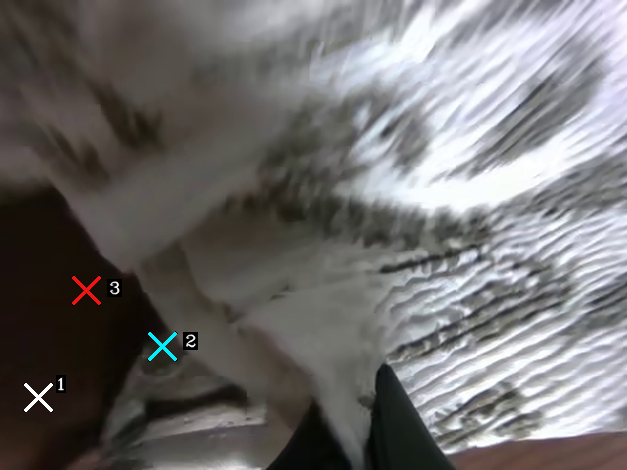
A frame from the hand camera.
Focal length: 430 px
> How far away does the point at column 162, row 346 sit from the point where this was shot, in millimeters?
97
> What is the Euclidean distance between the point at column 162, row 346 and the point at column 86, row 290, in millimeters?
20
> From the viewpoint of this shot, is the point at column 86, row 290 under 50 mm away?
No.
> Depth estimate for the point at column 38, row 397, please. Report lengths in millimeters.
95
